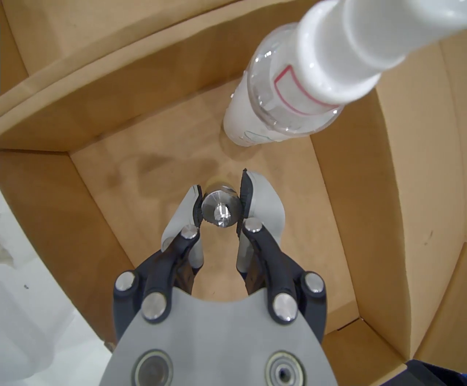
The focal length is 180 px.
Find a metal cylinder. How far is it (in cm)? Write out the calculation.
Position in the image: (224, 200)
Endpoints: (203, 199), (241, 210)
Apparent span = √((241 - 203)² + (210 - 199)²) = 40 px
Actual span ≈ 2.4 cm
Distance = focal length × actual span / apparent span = 180 × 2.4 / 40 = 10.8 cm
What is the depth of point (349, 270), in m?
0.19
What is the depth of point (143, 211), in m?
0.16
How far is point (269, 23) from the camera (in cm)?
9.4
